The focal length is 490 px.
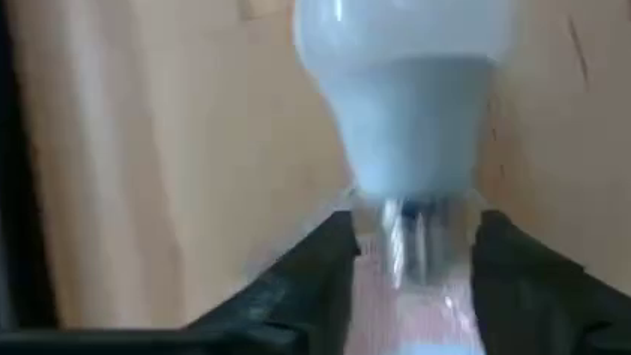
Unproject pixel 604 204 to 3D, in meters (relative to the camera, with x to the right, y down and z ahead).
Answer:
(0.089, 0.008, 0.140)

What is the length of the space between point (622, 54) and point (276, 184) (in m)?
0.12

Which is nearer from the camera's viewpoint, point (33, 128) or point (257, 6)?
point (257, 6)

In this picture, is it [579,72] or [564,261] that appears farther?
[579,72]

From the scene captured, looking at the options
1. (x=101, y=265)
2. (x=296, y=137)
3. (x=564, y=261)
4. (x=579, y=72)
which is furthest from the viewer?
(x=101, y=265)

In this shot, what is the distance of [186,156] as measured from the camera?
0.592ft

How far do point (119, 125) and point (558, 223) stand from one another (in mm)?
158

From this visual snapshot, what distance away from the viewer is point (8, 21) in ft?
0.66

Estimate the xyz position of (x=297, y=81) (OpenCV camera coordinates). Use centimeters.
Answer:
(-0.6, -3.3, 16.8)

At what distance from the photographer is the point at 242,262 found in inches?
6.87

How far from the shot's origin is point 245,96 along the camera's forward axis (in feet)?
0.57

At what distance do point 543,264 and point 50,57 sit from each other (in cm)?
19.4

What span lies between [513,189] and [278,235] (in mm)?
80

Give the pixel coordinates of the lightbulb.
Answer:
(403, 42)

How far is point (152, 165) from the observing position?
0.18m

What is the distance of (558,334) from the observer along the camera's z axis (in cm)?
6.1

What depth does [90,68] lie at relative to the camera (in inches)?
7.54

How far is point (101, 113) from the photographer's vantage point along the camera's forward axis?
0.626 ft
